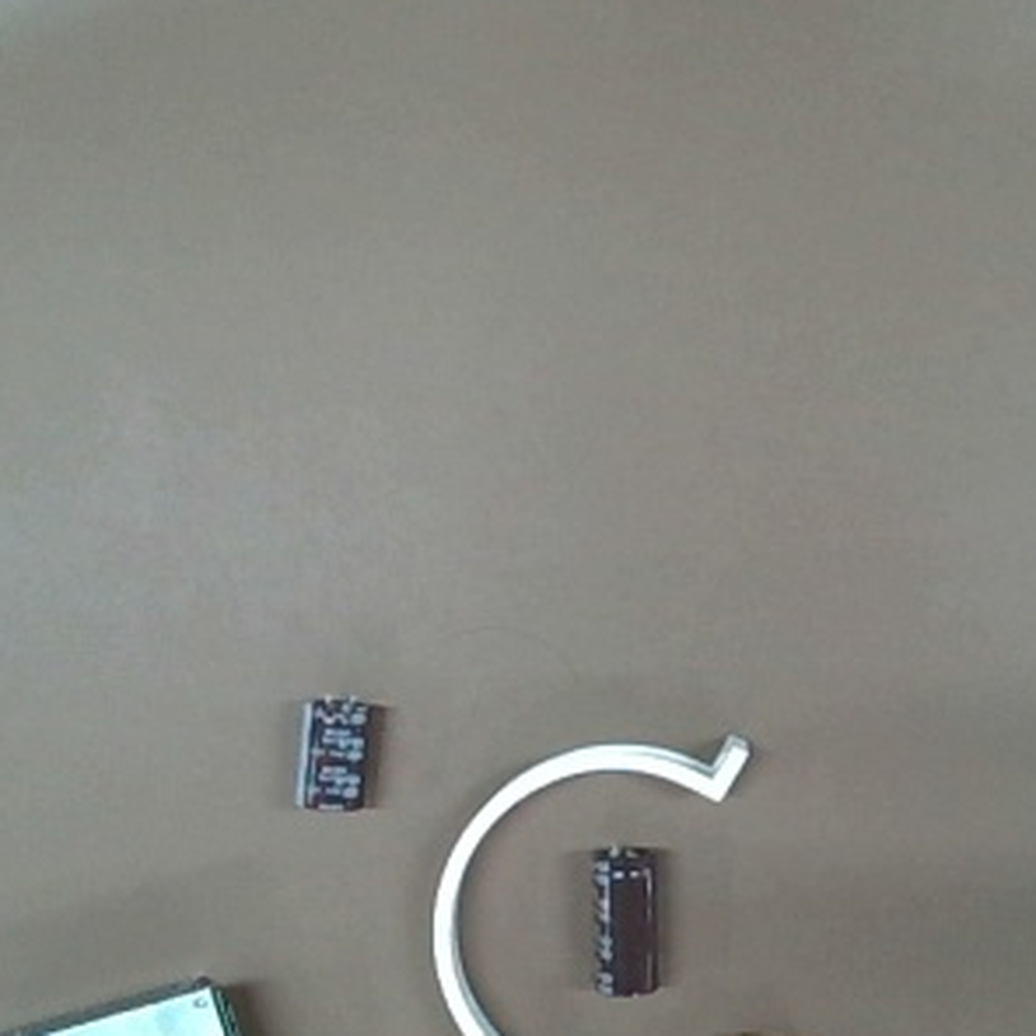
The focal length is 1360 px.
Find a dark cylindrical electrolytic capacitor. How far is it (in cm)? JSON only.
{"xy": [624, 873], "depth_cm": 59.2}
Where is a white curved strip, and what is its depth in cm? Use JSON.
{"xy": [712, 782], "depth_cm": 59.0}
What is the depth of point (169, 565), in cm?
60.6
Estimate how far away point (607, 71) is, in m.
0.600
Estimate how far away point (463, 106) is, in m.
0.600
